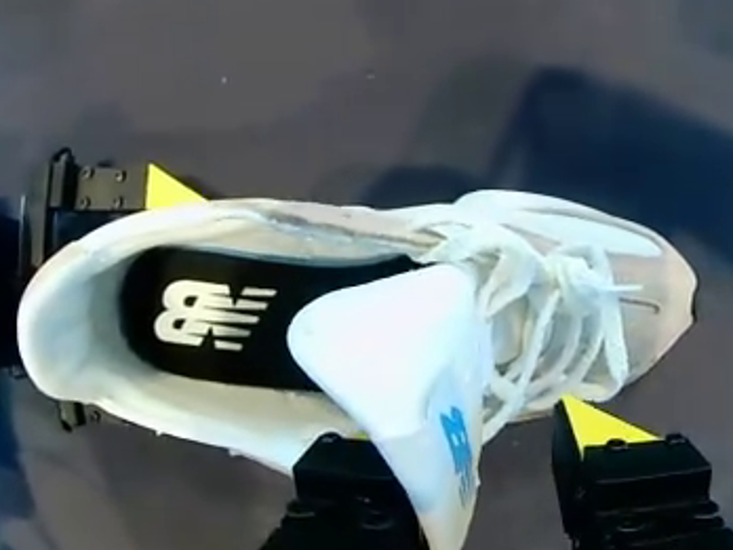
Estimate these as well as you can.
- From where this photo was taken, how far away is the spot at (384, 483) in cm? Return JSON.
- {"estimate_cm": 8.5}
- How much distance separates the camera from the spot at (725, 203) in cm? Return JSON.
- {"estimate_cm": 21.1}
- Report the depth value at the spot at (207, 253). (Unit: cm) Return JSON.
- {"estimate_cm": 18.8}
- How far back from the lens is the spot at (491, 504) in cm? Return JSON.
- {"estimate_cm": 23.8}
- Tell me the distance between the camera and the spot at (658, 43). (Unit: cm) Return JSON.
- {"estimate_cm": 20.2}
